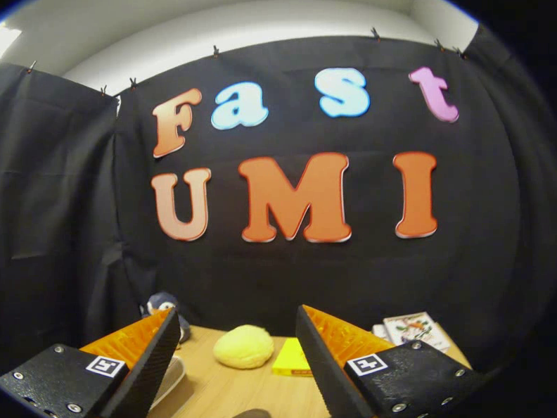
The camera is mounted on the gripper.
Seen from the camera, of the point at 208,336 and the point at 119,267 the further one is the point at 119,267.
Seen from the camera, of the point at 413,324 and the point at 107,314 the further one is the point at 107,314.
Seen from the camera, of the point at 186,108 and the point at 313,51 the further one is the point at 186,108.
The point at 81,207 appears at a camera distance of 0.786 m.
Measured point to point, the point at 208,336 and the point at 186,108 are 1.074 m apart.
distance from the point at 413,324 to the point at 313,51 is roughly 1.179 m
